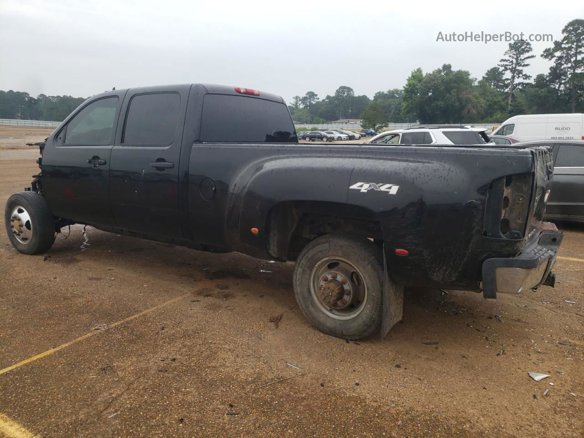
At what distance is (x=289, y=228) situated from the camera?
3.69 meters

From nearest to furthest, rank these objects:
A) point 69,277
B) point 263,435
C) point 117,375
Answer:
point 263,435
point 117,375
point 69,277

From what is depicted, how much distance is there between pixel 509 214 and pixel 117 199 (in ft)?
12.0

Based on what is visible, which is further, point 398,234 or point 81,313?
point 81,313

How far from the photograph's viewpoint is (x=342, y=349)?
3.23 meters

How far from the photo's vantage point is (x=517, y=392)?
2.71m

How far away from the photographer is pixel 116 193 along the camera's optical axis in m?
4.56

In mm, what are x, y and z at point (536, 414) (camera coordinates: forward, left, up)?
(2494, -1381, -1105)

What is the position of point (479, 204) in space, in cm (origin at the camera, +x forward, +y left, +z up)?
(271, -115, 9)

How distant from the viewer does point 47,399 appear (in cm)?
260

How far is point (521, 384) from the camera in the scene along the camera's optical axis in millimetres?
2793

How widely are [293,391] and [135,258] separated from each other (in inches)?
140

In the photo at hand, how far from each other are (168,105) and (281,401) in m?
3.00

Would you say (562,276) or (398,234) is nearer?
(398,234)

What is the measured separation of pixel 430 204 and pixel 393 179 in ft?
0.95

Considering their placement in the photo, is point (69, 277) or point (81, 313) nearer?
point (81, 313)

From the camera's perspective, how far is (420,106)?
78.8 m

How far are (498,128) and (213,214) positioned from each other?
17.6 metres

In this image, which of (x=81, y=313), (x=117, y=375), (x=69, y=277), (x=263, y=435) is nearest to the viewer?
(x=263, y=435)

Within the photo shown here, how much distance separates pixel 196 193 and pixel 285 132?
1.62m

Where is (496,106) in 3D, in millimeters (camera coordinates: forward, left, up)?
(79812, -36936, 20346)

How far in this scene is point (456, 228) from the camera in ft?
9.16

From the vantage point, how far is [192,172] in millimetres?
3941
